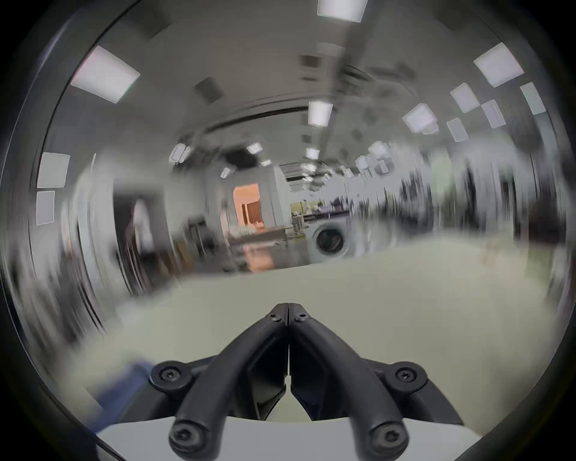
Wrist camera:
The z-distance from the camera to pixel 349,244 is 199 centimetres.
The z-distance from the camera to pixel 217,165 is 627 centimetres.
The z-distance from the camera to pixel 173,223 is 475 centimetres.
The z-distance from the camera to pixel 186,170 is 567 centimetres.
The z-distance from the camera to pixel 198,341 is 40 centimetres.
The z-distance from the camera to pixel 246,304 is 62 centimetres.
